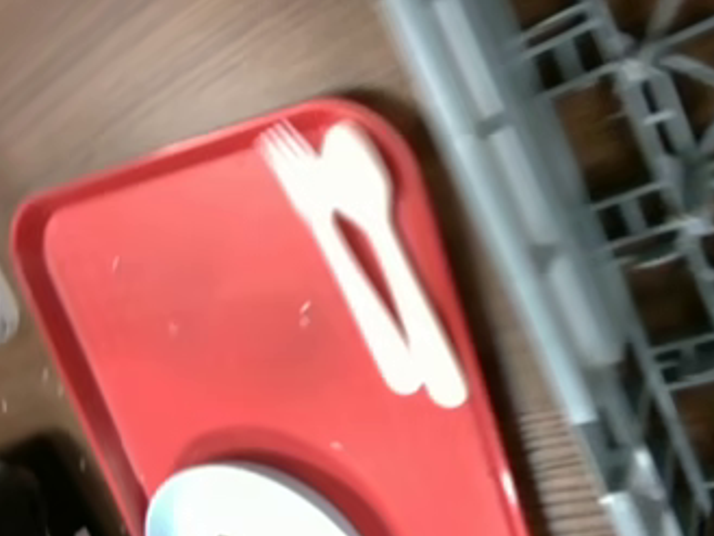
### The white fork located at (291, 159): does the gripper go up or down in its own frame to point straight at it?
Down.

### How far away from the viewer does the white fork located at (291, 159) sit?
362 mm.

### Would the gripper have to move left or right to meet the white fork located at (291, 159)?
Left.

